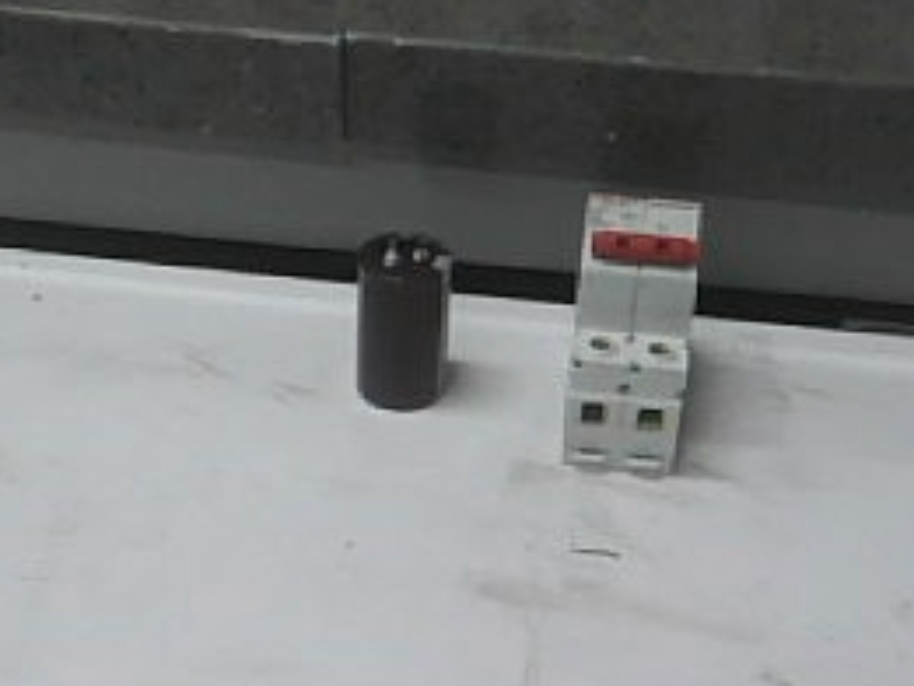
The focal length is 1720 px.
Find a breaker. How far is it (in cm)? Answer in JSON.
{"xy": [642, 239], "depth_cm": 50.8}
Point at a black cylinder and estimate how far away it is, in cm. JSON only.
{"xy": [400, 271], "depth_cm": 53.2}
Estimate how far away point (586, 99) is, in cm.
55.8
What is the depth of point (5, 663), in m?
0.467
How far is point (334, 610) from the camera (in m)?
0.486
